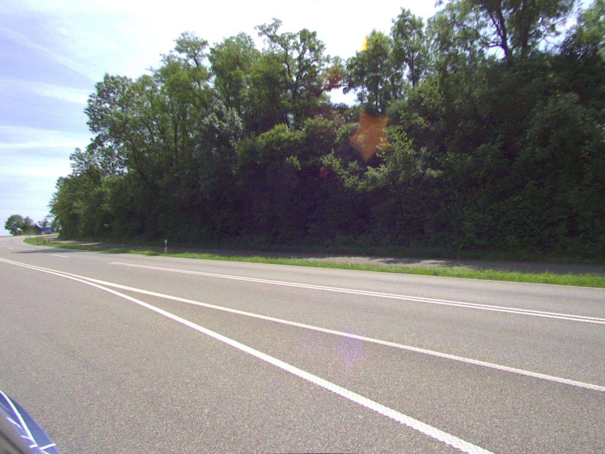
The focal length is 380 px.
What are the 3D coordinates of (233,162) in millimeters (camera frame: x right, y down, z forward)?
(-5857, -5352, 32444)

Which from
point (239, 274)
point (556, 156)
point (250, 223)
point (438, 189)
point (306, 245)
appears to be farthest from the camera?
point (250, 223)

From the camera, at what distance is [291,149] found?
85.9 feet

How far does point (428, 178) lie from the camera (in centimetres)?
2070

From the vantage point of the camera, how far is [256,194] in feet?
98.1

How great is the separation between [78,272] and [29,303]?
7.47m

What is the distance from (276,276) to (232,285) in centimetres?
223

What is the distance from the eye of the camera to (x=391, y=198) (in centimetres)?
2408

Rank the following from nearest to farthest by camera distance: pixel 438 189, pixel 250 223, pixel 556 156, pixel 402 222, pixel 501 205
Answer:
pixel 556 156, pixel 501 205, pixel 438 189, pixel 402 222, pixel 250 223

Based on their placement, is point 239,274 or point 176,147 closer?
point 239,274

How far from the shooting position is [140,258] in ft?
75.8

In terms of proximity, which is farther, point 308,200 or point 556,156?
point 308,200

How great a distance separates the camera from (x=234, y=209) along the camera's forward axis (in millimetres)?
34905

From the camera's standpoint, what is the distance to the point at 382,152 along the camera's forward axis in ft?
71.5

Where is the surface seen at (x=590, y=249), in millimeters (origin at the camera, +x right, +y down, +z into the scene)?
(11984, 916, 15267)

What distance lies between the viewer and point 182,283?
11302 mm

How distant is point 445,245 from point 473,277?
8.90 meters

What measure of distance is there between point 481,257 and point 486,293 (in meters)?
10.1

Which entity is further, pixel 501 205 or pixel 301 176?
pixel 301 176

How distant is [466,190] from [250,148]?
15239 mm

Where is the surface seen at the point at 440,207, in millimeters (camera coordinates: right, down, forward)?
(7602, -1051, 20431)

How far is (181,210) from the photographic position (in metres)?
40.8

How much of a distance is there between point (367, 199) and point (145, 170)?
29.2 metres
